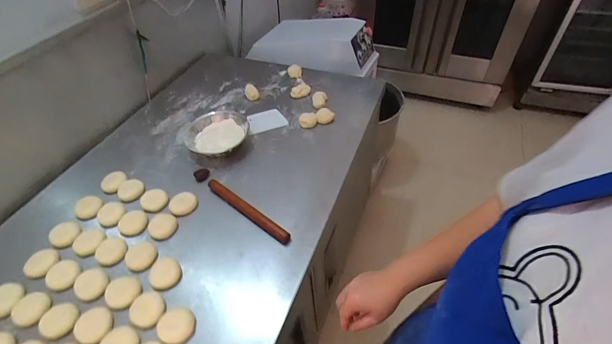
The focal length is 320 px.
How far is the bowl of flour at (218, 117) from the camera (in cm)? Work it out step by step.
Opposite edges: (183, 141), (249, 125)
Actual size: about 20.5 cm
Apparent size = sqrt((249 - 183)^2 + (141 - 125)^2) = 68 px
Distance = focal length * actual size / apparent size = 320 * 20.5 / 68 = 96.5 cm
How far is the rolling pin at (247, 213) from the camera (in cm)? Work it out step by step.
Opposite edges: (208, 181), (289, 241)
Actual size: about 25.3 cm
Apparent size = sqrt((289 - 208)^2 + (241 - 181)^2) = 101 px
Distance = focal length * actual size / apparent size = 320 * 25.3 / 101 = 80.2 cm
